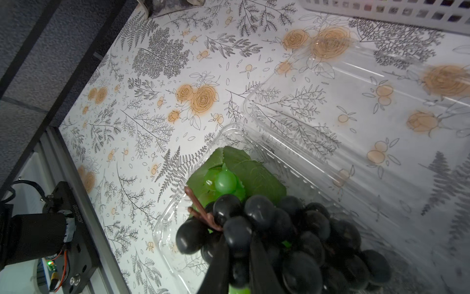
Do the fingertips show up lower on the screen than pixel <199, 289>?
No
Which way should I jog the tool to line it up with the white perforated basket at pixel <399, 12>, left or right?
Right
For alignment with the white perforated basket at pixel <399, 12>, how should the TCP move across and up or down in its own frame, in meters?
Right by 0.161 meters, up by 0.128 meters
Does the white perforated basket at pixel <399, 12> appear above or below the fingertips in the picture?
Above
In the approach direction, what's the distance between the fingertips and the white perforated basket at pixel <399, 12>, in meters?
Approx. 0.143 meters
